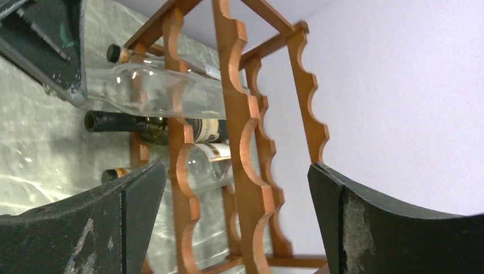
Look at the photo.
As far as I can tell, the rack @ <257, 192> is 23.9 cm from the camera.
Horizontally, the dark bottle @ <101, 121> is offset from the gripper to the left.
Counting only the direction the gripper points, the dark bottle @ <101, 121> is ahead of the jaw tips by 13.7 cm.
